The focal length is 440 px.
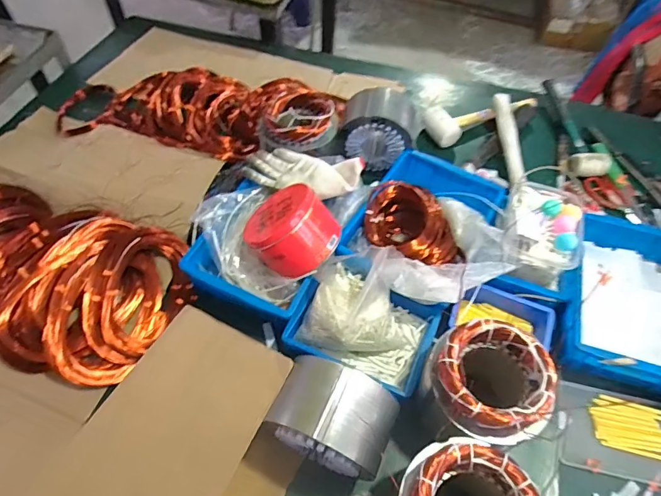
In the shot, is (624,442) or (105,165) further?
(105,165)

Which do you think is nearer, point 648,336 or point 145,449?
point 145,449

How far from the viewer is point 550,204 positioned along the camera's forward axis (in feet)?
2.382

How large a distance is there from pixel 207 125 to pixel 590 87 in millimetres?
1428

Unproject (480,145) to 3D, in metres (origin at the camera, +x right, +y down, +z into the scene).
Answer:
(0.341, -0.234, 0.988)

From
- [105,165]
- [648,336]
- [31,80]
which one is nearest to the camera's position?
[648,336]

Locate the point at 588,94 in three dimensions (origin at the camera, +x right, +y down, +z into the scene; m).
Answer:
(0.958, -0.571, 1.614)

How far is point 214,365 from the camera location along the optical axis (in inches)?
23.79

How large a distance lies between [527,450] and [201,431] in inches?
17.88

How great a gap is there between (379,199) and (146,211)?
424 mm

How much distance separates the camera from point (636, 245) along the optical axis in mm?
795

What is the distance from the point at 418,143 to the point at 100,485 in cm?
85.9

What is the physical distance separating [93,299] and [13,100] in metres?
0.645

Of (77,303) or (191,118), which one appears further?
(191,118)

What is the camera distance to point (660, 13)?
4.457 ft

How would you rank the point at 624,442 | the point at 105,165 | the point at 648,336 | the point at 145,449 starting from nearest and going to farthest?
the point at 145,449
the point at 624,442
the point at 648,336
the point at 105,165

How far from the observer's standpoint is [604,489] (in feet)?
1.961

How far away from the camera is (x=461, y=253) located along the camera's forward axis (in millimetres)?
717

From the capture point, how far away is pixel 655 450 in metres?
0.626

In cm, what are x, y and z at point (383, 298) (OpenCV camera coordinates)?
(7.5, 7.2, 62.5)

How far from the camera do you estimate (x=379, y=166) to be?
90.1 cm

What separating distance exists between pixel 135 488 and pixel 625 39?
5.922 ft

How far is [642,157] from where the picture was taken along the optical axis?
0.969m
